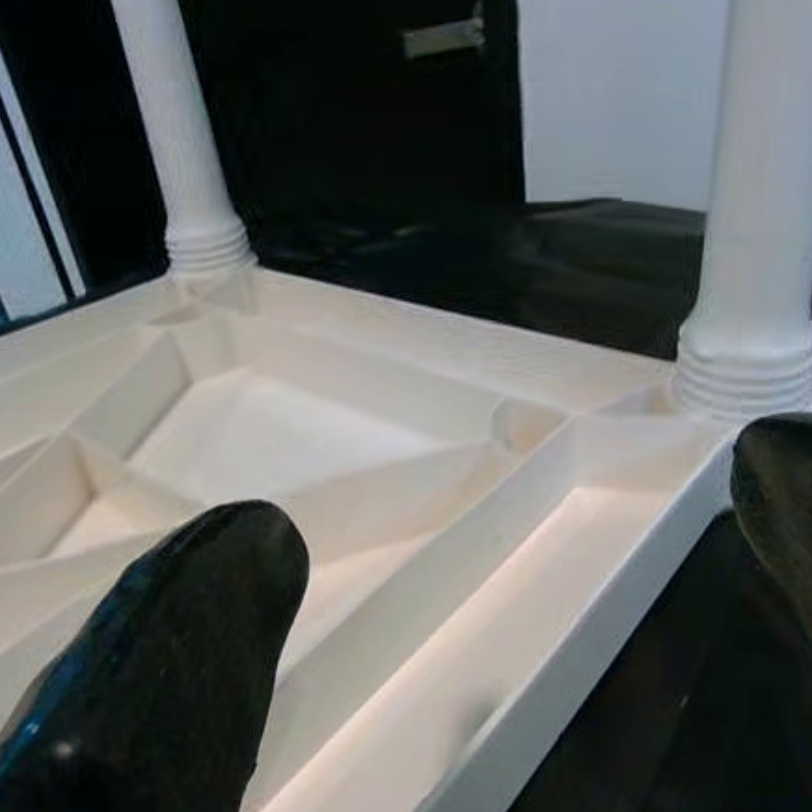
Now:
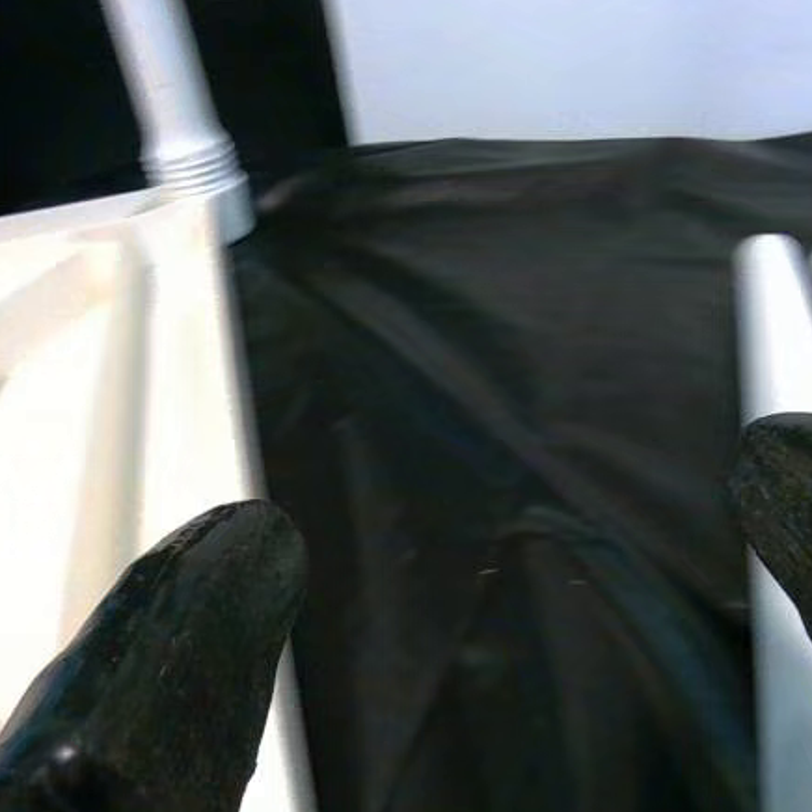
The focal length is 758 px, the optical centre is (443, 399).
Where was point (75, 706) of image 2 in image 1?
on the gripper
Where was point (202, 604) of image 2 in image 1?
on the gripper
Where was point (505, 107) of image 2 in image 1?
[693, 175]
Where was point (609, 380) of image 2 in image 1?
out of view
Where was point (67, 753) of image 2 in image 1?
on the gripper
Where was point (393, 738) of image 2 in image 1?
out of view
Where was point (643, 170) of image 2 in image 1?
out of view
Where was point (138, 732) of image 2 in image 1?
on the gripper
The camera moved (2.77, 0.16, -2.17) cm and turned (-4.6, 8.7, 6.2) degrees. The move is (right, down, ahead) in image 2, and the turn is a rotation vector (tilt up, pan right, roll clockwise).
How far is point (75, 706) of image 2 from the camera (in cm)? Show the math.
Same point in image 1: it moves with the camera, so can't triangulate
Depth: about 6.0 cm
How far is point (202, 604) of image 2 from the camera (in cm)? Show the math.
Same point in image 1: it moves with the camera, so can't triangulate
Depth: about 7.4 cm
